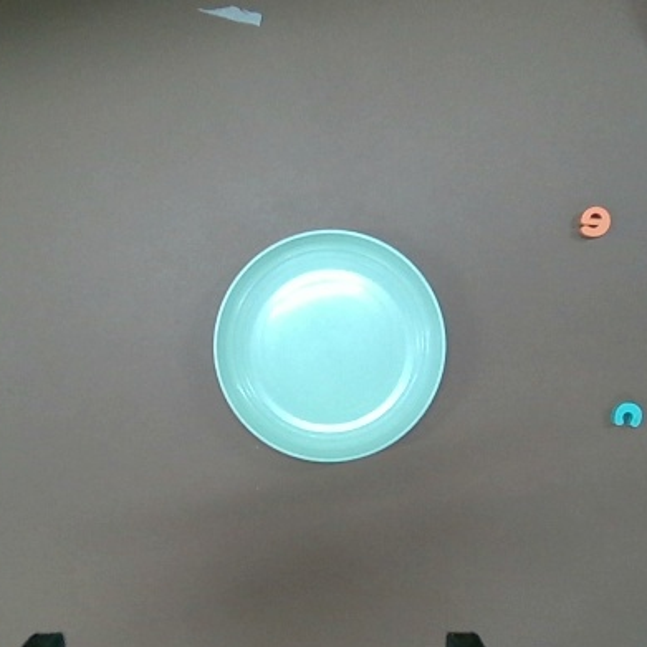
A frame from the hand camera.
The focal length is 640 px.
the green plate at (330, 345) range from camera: 56.3 centimetres.
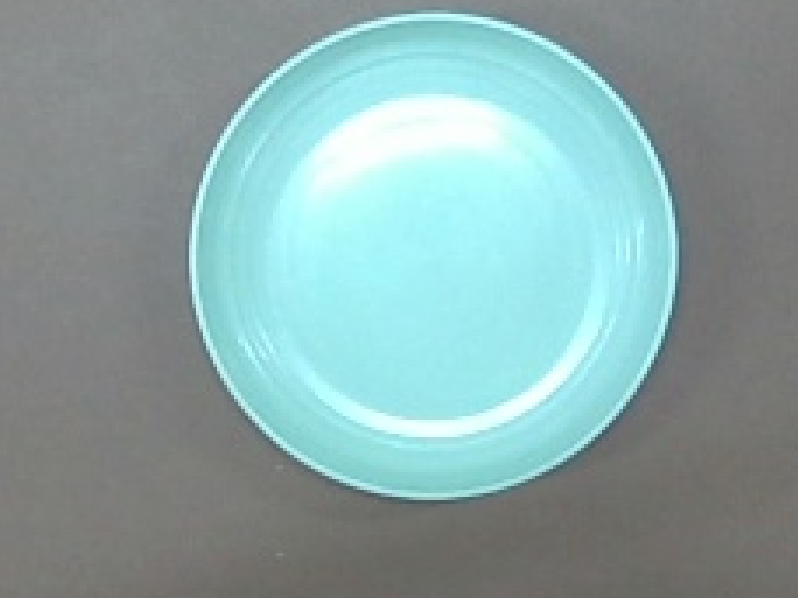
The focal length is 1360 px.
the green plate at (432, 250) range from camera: 56.7 centimetres.
